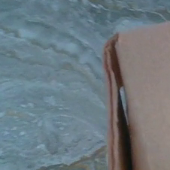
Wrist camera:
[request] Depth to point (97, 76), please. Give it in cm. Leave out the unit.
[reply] 27.5
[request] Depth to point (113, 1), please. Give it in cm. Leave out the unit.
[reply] 29.4
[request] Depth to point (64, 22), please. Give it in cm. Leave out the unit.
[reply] 27.9
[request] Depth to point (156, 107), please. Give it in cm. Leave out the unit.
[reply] 5.7
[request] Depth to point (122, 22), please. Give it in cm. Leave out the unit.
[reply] 29.1
